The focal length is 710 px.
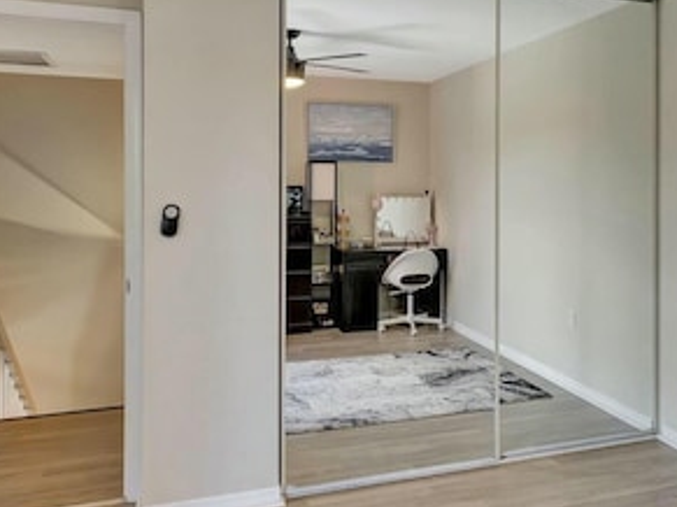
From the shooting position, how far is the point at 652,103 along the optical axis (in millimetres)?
3639

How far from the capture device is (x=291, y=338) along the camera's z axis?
11.4 ft

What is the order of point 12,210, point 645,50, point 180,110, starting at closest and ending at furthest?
point 180,110
point 645,50
point 12,210

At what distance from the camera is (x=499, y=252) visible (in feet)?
12.9

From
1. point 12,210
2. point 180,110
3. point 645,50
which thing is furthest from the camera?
point 12,210

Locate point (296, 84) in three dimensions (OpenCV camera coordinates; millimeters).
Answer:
(-189, -809, 3392)

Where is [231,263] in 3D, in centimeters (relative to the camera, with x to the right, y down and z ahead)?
(-43, 3, 319)

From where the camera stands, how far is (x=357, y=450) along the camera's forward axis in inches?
147

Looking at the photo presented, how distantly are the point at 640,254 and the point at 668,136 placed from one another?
0.69 metres

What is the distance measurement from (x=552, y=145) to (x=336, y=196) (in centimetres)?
130

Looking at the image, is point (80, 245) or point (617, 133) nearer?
point (617, 133)

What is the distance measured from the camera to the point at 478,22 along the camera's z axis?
3.62m

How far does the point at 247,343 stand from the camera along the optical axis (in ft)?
10.6

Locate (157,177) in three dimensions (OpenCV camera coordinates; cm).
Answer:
(-72, -33, 308)

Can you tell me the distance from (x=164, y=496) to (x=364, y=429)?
42.7 inches

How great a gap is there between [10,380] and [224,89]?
2.79 meters

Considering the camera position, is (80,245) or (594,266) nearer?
(594,266)

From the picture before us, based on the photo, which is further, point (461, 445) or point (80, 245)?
point (80, 245)

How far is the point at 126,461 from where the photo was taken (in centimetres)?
346

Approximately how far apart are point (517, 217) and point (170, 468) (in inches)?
83.7

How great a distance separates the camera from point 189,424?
3222 mm

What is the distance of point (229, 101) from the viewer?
3110 millimetres

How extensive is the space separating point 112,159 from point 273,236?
275 cm
